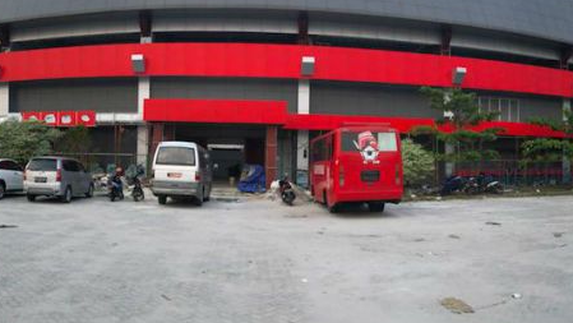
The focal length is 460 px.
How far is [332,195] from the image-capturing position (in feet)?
49.8

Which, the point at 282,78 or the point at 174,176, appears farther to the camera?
the point at 282,78

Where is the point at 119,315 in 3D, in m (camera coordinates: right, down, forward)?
(-1.86, 1.71, 5.02)

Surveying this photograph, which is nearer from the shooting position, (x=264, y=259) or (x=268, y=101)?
(x=264, y=259)

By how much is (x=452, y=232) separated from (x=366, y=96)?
60.3 ft

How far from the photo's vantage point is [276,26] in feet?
93.1

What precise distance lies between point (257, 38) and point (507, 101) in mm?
17763

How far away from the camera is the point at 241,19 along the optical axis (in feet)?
92.2

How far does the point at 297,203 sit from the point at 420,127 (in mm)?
9138

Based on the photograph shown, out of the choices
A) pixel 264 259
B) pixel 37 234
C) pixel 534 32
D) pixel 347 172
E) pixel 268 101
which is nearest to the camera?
pixel 264 259

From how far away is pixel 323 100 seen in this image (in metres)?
28.5

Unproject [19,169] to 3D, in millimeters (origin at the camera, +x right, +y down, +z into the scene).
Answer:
(-11603, 350, 18830)

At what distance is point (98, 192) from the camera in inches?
823

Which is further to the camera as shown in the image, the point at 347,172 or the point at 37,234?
the point at 347,172

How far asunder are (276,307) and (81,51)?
84.0ft

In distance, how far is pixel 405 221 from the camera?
14.1 m

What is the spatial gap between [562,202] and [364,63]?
1208cm

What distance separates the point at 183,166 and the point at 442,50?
21327 millimetres

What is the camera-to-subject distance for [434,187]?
25917mm

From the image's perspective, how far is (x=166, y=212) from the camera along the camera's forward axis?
1508cm

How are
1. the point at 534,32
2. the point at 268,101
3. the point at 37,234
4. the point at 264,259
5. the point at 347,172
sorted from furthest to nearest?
the point at 534,32 → the point at 268,101 → the point at 347,172 → the point at 37,234 → the point at 264,259

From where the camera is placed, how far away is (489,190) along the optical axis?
2432 cm

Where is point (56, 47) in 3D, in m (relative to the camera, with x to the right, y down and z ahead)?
(-15.06, -7.44, 28.21)
